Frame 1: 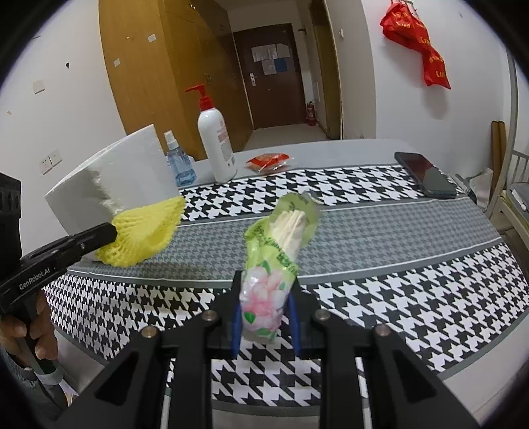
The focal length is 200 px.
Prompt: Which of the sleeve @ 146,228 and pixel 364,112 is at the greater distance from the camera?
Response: pixel 364,112

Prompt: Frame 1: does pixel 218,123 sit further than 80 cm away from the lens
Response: no

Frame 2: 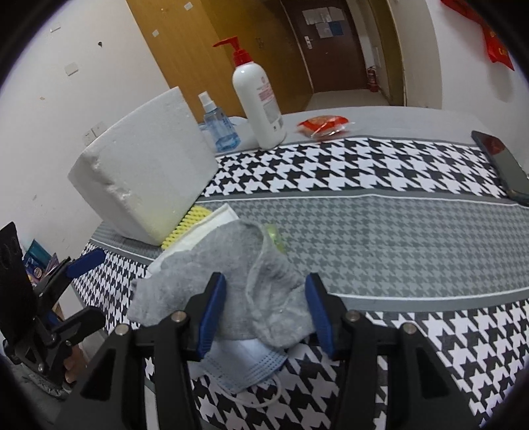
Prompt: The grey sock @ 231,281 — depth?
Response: 11.8 cm

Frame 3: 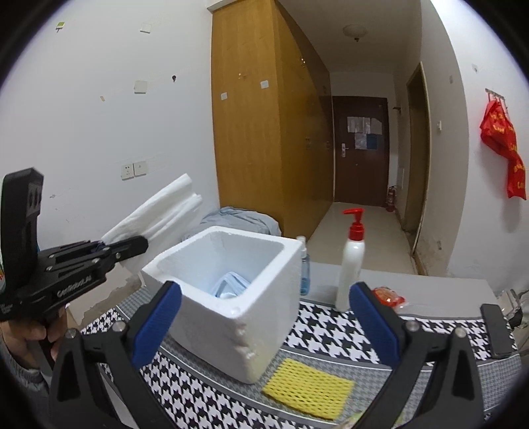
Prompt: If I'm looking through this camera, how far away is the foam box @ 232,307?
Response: 17.7 cm

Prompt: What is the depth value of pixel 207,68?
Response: 125.9 cm

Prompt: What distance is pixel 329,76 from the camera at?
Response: 289.2 cm

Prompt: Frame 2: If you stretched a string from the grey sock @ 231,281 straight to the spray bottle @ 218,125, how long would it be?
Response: 32.5 cm

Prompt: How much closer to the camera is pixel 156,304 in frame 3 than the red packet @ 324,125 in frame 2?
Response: 18.7 cm

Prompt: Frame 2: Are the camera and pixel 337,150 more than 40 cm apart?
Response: no

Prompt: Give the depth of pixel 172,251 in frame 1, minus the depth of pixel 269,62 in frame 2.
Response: -121.8 cm

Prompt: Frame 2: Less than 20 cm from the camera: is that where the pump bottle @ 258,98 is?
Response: no

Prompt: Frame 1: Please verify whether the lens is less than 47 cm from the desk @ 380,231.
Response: yes

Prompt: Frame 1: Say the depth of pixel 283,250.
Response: 10.4 cm

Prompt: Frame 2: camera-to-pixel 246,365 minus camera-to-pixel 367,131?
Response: -16.1 cm

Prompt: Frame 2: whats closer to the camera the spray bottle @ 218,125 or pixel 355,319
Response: pixel 355,319

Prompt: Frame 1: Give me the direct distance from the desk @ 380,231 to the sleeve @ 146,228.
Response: 25.0 cm

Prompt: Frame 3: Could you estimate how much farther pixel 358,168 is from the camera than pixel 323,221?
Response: 45.3 cm

